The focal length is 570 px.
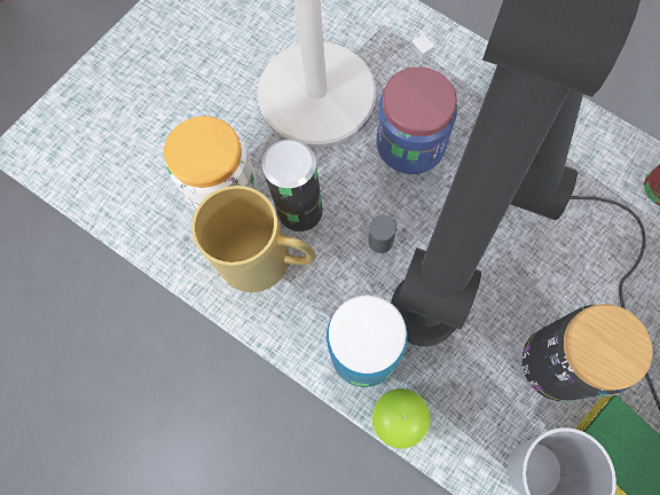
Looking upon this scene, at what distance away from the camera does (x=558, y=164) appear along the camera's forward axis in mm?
489

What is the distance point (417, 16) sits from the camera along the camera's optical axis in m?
0.772

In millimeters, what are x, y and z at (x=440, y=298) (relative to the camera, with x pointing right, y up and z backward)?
(100, -46, -507)

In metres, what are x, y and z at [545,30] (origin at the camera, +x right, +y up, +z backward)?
(0.112, 0.112, -0.287)

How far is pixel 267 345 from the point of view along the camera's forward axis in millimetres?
642

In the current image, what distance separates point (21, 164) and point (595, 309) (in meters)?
0.671

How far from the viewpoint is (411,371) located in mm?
625

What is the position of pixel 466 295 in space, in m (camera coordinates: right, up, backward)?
(0.124, -0.043, -0.503)

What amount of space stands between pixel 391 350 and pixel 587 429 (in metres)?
0.243

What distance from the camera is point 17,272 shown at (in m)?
1.615

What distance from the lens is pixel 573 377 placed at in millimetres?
496

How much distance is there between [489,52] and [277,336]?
422 mm

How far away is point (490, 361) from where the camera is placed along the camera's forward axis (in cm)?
62.5

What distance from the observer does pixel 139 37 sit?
775mm

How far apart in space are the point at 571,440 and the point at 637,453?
0.087 metres

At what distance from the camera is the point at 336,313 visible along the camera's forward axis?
507 mm
